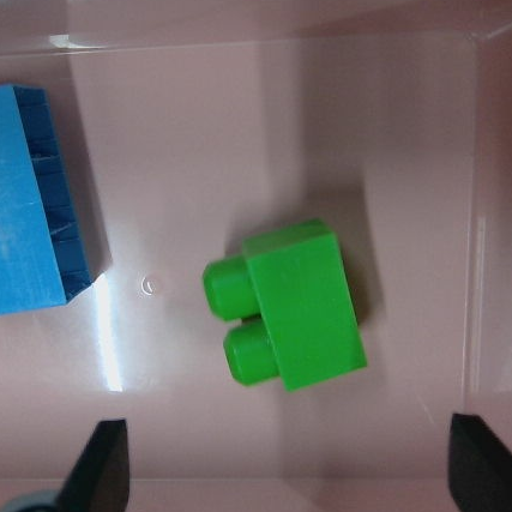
Wedging a spacer between the blue block at [6, 202] and the green block at [285, 285], should it be placed just right or left of the blue block at [6, 202] in the image?
1. left 2. right
Answer: 2.
If a banner gradually covered the image from the bottom up, which of the blue block at [6, 202] or the green block at [285, 285] would be hidden first?
1. the blue block 2. the green block
Answer: 2.
Is it false or true that the green block at [285, 285] lies on the side of the blue block at [6, 202] opposite the left?
1. true 2. false
Answer: 1.
